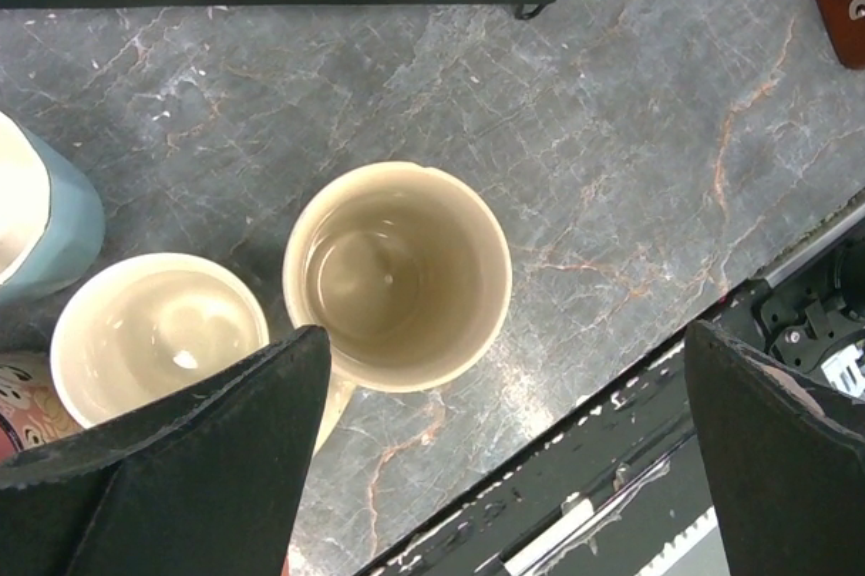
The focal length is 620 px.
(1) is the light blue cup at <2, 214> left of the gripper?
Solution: yep
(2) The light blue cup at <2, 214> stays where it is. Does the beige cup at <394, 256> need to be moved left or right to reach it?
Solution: left
